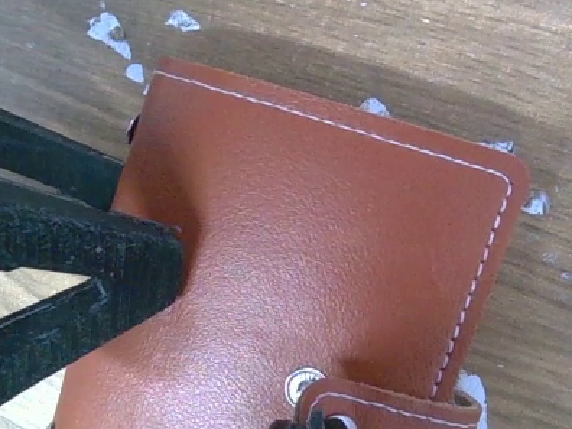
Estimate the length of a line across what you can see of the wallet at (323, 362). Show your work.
Actual span ≈ 6.4 cm
Edge pixels: (155, 315), (480, 407)
Apparent span = sqrt((480 - 155)^2 + (407 - 315)^2) = 338 px
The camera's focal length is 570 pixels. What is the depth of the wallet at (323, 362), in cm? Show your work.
Distance from the camera = focal length * actual span / apparent span = 570 * 6.4 / 338 = 10.8 cm
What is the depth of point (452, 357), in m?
0.100
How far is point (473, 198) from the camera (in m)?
0.099
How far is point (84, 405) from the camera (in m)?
0.116
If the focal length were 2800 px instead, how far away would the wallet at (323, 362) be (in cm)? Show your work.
Distance from the camera = focal length * actual span / apparent span = 2800 * 6.4 / 338 = 53.0 cm
